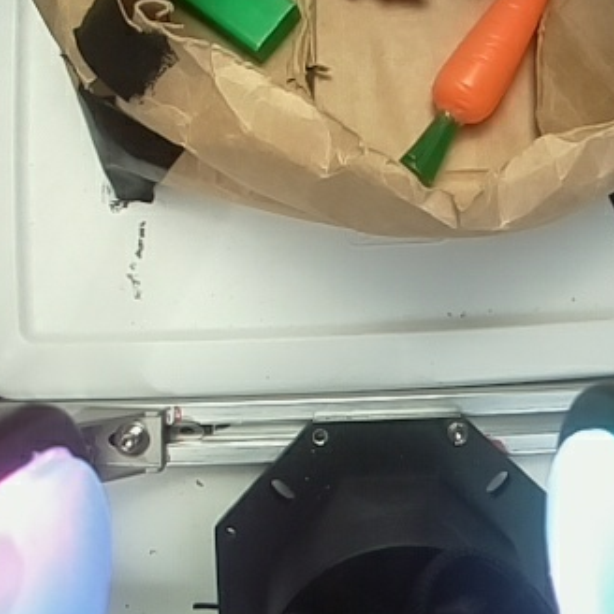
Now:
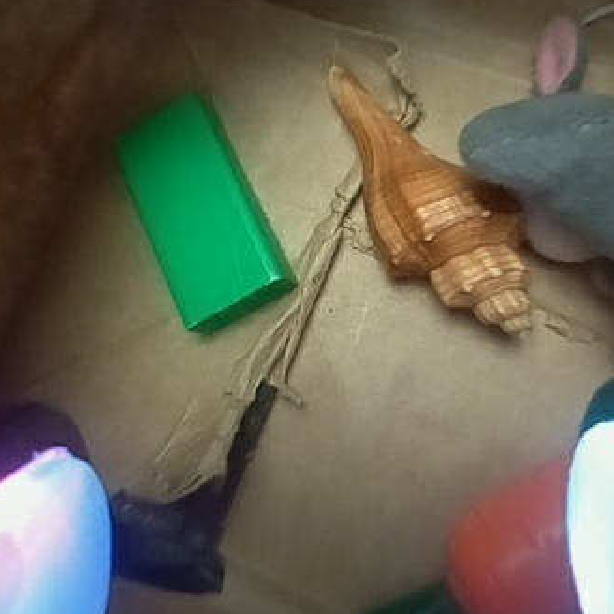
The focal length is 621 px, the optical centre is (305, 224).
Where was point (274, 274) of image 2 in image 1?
[290, 4]
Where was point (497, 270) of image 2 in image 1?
out of view
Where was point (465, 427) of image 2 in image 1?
[417, 53]
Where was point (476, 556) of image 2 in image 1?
[448, 86]
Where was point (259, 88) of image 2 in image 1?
out of view
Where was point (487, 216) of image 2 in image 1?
out of view
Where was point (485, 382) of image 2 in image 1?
[418, 27]
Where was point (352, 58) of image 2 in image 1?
out of view
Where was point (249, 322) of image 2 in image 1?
[283, 46]
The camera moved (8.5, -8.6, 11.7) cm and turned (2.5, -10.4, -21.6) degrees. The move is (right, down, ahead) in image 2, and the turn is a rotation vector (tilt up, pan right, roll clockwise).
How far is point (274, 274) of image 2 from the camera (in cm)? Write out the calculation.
In image 1: (290, 4)
Lens distortion: small
With the camera's turn undone = (290, 4) rotated by (-2.5, 10.4, 21.6) degrees = (479, 60)
Shift in y = 60 - 274 = -214 px
Pixels from centre = 60 - 224 = -164 px
Depth = (focal length * move down - pixels from centre * move ahead) / shift = (621 * (-8.6) - (-164) * 11.7) / (-214) = (-5340.6 - (-1918.8)) / (-214) = -3421.8 / (-214) = 16.0 cm
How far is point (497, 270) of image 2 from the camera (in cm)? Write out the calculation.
In image 1: out of view, so can't triangulate
Depth by eye ≈ 14.1 cm
